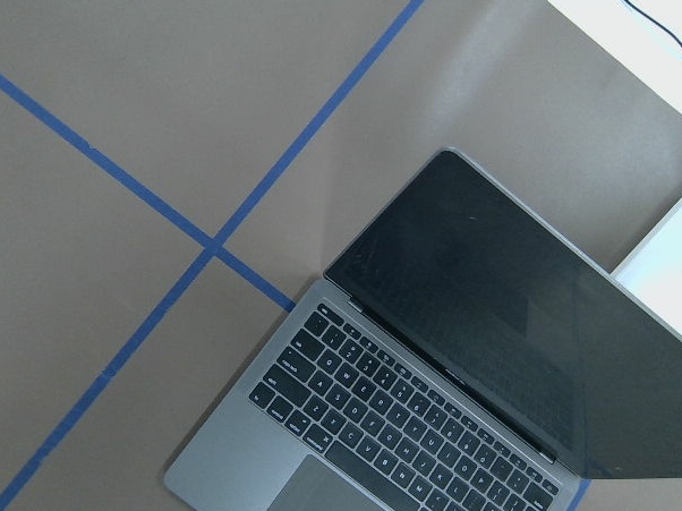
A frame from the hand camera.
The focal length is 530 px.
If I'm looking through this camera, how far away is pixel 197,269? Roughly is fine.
I'd estimate 0.46 m.
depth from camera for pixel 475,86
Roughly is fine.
That's 0.51 m.
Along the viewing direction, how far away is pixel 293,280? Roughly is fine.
Estimated at 0.47 m.
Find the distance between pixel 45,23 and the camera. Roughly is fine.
It's 0.46 m away.
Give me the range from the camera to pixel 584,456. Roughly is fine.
Estimated at 0.46 m.
